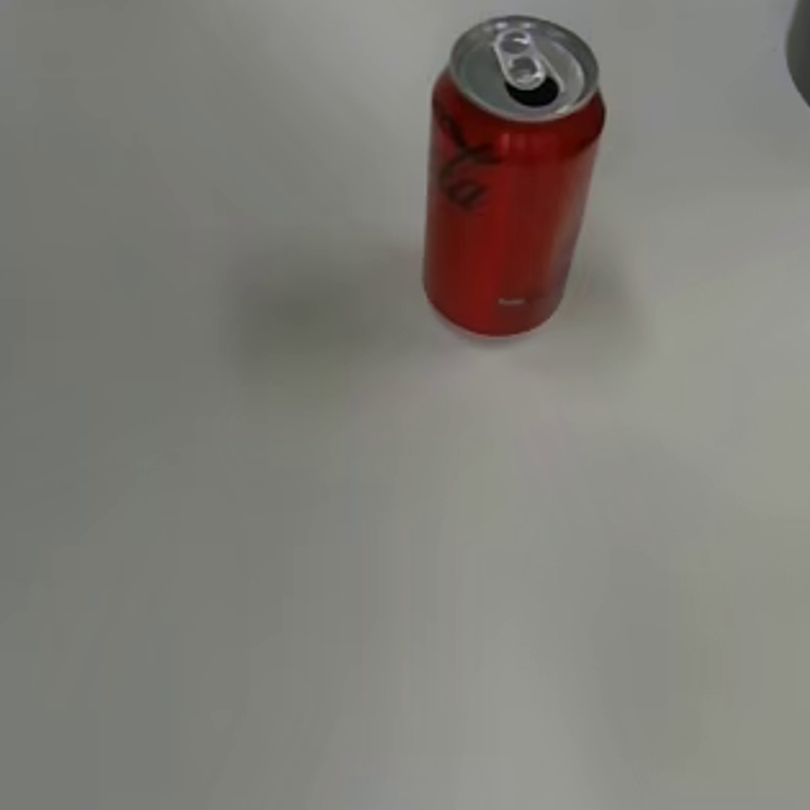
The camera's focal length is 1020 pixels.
The estimate for the length of the can is 5.0 inches.
The estimated width of the can is 2.4 inches.
The camera is separated from the can by 14.0 inches.
